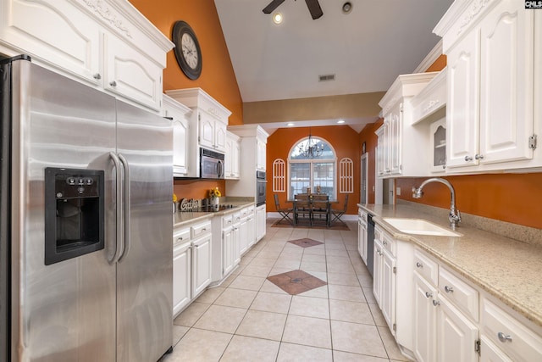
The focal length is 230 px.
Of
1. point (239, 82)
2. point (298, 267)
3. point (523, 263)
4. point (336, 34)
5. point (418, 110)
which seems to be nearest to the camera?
point (523, 263)

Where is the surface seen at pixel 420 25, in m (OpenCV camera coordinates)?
(2.50, -2.59, 3.87)

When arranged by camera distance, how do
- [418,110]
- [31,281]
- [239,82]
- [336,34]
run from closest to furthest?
1. [31,281]
2. [418,110]
3. [336,34]
4. [239,82]

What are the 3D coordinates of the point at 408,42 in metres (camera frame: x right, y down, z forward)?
(2.46, -2.46, 4.13)

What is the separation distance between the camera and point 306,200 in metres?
7.04

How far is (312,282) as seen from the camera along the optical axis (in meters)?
2.98

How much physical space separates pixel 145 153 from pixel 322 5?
13.3 feet

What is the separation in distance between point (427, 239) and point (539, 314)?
35.7 inches

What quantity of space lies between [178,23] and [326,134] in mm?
5891

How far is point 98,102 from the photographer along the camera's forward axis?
3.73 feet

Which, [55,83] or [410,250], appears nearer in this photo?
[55,83]

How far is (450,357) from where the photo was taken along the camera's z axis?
116 centimetres

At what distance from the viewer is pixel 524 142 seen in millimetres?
1030

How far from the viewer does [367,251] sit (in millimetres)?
3055

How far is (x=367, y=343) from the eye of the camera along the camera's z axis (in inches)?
72.4

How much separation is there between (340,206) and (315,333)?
6283mm

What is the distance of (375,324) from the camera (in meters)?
2.08

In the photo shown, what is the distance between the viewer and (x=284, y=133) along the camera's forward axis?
8.32m

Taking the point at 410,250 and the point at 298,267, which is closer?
the point at 410,250

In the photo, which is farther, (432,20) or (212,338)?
(432,20)

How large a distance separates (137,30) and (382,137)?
11.5 feet

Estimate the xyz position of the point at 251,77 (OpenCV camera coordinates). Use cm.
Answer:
(-44, -228, 510)

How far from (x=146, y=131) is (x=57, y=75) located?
0.53 m
